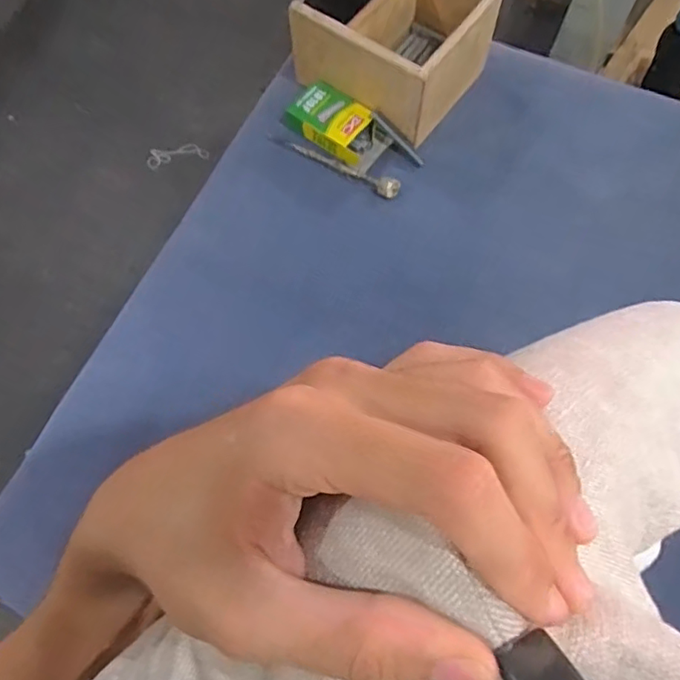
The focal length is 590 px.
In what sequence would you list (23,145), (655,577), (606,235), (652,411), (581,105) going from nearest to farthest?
(652,411) → (655,577) → (606,235) → (581,105) → (23,145)

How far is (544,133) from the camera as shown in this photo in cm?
86.3

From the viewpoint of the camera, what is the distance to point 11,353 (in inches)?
65.63

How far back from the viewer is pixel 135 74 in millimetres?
1894

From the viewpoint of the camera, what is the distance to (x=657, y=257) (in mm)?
803

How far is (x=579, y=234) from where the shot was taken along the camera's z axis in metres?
0.797

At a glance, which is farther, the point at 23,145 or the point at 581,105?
the point at 23,145

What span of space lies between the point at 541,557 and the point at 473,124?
0.839 m

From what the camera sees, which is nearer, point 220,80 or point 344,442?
point 344,442

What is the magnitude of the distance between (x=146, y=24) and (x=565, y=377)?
2235 mm

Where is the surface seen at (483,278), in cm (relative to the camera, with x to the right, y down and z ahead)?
(18.8, -8.1, 78.3)

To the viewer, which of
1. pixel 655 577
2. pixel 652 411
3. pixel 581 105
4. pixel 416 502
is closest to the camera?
pixel 416 502

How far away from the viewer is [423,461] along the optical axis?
0.131 m

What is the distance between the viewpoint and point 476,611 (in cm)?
14.0

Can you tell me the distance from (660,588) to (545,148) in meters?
0.595

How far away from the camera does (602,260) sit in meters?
0.783

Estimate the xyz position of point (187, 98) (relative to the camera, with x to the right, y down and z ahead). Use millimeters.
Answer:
(-486, -769, 1885)

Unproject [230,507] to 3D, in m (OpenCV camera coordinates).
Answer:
(-0.028, 0.043, 0.150)

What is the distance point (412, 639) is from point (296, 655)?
1.17 inches

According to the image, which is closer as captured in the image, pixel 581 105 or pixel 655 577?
pixel 655 577

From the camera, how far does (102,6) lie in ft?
6.696

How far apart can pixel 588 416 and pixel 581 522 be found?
48 millimetres

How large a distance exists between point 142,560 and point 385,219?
69.2 centimetres
